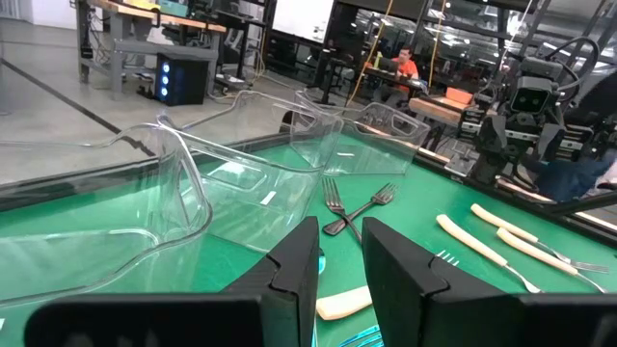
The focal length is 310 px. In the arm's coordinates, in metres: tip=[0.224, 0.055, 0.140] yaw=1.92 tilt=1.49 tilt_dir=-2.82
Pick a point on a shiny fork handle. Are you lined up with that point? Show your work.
Shiny fork handle: at (335, 226)
Spot straight below the gripper: below the image
Gap right in the image ≈ 0.061 m
Gap up in the image ≈ 0.243 m
Image right, in the arm's axes = (cos(yaw), sin(yaw)) = (cos(1.92), sin(1.92)) = (-0.342, 0.940)
Image up, in the arm's axes = (-sin(yaw), cos(yaw)) = (-0.940, -0.342)
Move = gap right × image right + gap up × image up = 0.061 × (-0.342, 0.940) + 0.243 × (-0.940, -0.342) = (-0.249, -0.026) m
New position = tip + move = (0.224, 0.055) + (-0.249, -0.026) = (-0.025, 0.029) m
Length of the move = √((-0.249)² + (-0.026)²) = 0.250 m
Lined up (within 0.02 m)? 0.250 ≥ 0.02, so no
